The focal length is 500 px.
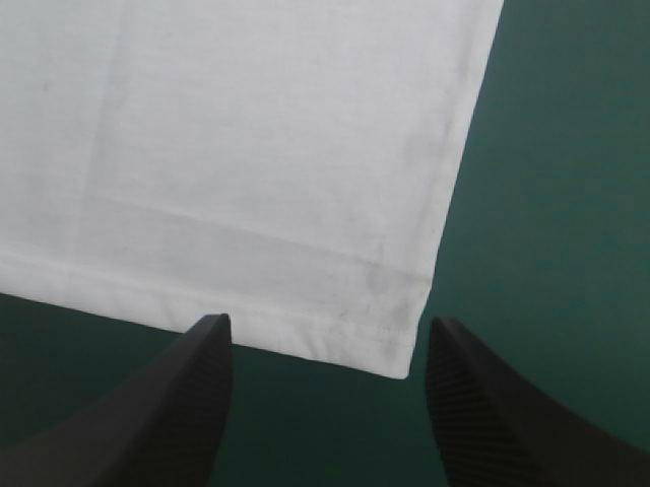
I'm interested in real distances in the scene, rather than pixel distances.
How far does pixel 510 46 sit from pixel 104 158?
7.40 inches

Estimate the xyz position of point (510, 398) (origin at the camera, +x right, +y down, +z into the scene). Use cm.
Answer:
(3.1, 3.0, 8.4)

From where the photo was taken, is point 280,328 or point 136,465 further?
point 280,328

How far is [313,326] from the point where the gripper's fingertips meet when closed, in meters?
0.114

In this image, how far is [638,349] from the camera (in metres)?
0.246

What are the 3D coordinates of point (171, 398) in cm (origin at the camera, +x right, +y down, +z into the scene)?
(-2.5, 2.9, 8.2)

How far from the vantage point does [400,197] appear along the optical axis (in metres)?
0.234

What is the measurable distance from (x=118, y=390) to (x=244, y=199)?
0.487 ft

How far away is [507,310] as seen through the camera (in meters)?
0.244

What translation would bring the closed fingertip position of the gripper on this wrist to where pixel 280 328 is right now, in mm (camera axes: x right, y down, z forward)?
(-21, 18, 110)

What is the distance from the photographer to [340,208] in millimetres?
233

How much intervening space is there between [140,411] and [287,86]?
0.560 feet

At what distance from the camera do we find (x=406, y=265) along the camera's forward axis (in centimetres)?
23.7

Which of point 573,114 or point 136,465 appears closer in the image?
point 136,465

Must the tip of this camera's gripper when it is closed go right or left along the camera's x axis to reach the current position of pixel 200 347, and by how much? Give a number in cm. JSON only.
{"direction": "left", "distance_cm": 2.6}

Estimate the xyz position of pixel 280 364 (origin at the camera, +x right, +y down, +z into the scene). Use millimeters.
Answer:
(-21, 70, 244)

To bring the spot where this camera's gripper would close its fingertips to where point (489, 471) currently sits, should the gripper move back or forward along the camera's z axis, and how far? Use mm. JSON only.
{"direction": "back", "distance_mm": 40}

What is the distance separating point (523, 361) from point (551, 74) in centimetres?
13.7

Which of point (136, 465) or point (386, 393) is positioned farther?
point (386, 393)

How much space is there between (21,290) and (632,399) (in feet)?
0.972

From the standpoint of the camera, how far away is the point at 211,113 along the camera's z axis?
0.733 ft

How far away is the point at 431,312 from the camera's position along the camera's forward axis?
24.3cm

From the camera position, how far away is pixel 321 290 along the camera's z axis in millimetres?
238

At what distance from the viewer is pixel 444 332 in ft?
0.355

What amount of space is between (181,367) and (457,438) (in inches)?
2.16
